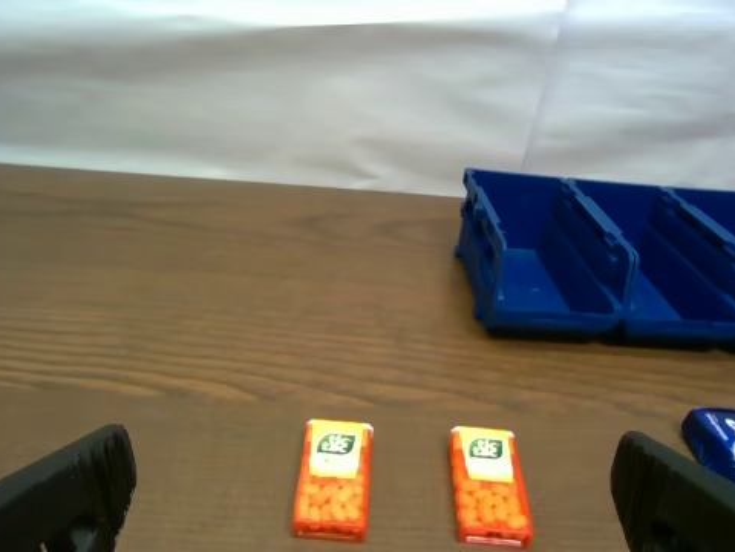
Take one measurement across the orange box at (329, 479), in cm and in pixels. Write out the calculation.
Real span ≈ 3.6 cm
Endpoints: (299, 477), (367, 482)
Span in pixels = √((367 - 299)² + (482 - 477)²) = 68 px
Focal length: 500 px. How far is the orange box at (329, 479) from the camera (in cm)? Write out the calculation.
Distance from the camera = focal length × real span / span in pixels = 500 × 3.6 / 68 = 26.5 cm
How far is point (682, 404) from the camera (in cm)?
34.4
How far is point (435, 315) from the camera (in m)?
0.409
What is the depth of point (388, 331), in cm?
38.5
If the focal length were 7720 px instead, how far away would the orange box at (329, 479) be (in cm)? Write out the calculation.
Distance from the camera = focal length × real span / span in pixels = 7720 × 3.6 / 68 = 408.7 cm
